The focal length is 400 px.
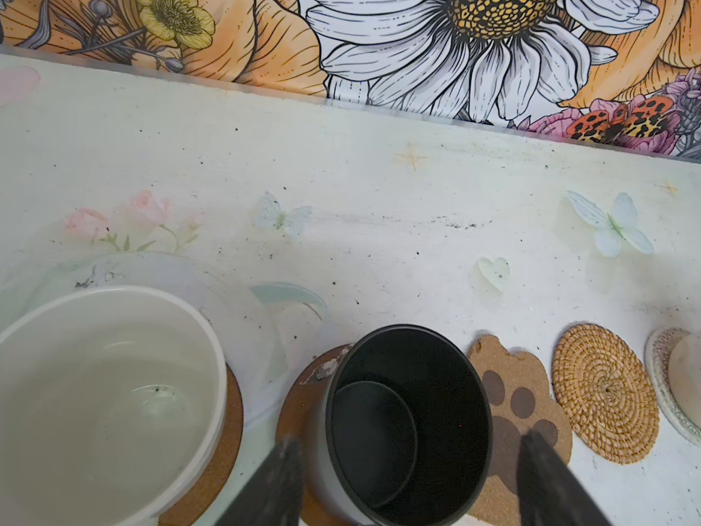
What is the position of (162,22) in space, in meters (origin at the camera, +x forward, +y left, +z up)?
(0.367, 0.159, 0.196)

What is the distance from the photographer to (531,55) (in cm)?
39.5

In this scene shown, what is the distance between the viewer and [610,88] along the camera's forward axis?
437 millimetres

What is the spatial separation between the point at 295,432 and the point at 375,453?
0.05 metres

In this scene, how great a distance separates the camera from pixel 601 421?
0.32 metres

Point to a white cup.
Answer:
(80, 411)

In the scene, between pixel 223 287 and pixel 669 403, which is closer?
pixel 223 287

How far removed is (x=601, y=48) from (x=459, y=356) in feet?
1.26

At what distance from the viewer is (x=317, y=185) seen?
14.37 inches

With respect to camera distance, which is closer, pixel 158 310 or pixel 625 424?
pixel 158 310

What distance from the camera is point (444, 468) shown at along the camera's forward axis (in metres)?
0.23

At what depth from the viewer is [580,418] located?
315mm

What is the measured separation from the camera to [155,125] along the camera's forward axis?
1.172ft

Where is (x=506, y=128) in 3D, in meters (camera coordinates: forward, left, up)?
(0.478, -0.197, 0.160)

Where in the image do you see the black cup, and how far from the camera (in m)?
[413, 429], 0.276 m

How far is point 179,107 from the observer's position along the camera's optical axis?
0.37 metres

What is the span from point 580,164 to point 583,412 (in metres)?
0.29

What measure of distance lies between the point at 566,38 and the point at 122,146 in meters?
0.42
